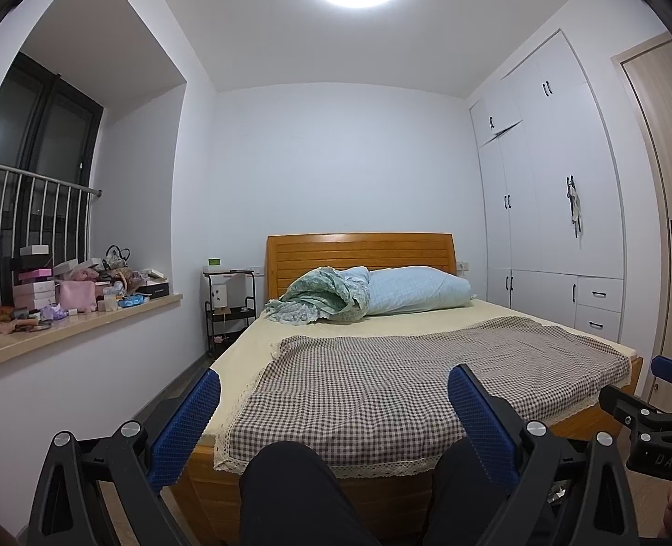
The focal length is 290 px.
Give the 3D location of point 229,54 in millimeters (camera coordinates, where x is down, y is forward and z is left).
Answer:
(-1956, 1848, 926)

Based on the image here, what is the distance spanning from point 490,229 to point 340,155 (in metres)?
1.675

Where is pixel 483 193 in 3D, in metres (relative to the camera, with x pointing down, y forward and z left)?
(-0.872, 2.677, -1.571)

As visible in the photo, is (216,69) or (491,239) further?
(491,239)

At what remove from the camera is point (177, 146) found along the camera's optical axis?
170.3 cm

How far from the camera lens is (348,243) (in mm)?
2501

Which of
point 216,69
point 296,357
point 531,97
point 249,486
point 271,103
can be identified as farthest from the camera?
point 271,103

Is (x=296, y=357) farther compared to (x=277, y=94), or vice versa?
(x=277, y=94)

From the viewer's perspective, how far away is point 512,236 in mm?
2242

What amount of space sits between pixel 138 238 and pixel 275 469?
1916 millimetres

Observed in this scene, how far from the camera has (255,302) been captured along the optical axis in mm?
2312

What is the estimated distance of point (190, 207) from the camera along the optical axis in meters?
1.997

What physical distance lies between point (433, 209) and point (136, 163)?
2644 millimetres

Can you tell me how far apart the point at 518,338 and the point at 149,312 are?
1.948 m

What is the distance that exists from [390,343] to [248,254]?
1669mm

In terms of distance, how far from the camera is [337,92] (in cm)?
252.0

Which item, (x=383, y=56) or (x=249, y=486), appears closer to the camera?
(x=249, y=486)

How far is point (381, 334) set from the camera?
1396 mm

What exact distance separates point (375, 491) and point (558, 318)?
1940 millimetres

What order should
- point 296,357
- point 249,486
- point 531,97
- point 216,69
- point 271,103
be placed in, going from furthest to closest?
1. point 271,103
2. point 216,69
3. point 531,97
4. point 296,357
5. point 249,486

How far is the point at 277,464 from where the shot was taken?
0.352 m

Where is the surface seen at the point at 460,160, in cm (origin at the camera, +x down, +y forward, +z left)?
(-121.1, 266.0, -131.0)

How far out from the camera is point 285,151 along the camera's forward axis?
2474 millimetres
